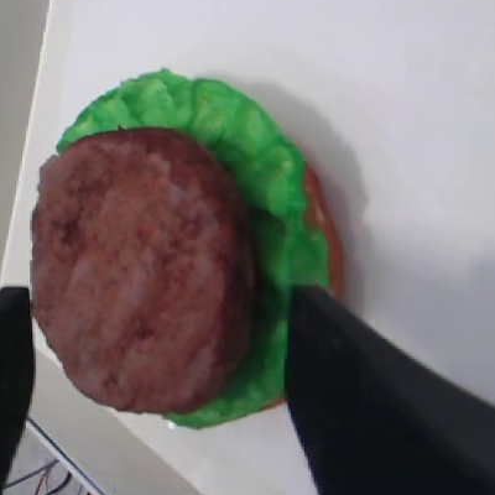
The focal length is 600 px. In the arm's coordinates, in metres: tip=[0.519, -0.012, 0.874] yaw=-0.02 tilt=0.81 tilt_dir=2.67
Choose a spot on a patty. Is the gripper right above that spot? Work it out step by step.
Patty: at (141, 266)
Where the gripper would land: (331, 277)
Gap right in the picture ≈ -0.030 m
Gap up in the picture ≈ 0.005 m
Picture right, in the arm's axes = (cos(yaw), sin(yaw)) = (cos(-0.02), sin(-0.02)) = (1.000, -0.020)
Picture up, in the arm's axes = (-sin(yaw), cos(yaw)) = (0.020, 1.000)
Move = gap right × picture right + gap up × picture up = -0.030 × (1.000, -0.020) + 0.005 × (0.020, 1.000) = (-0.030, 0.006) m
Target = tip + move = (0.519, -0.012) + (-0.030, 0.006) = (0.489, -0.006) m
Distance to move = √((-0.030)² + 0.006²) = 0.031 m
Lined up (within 0.02 m)? 0.031 ≥ 0.02, so no
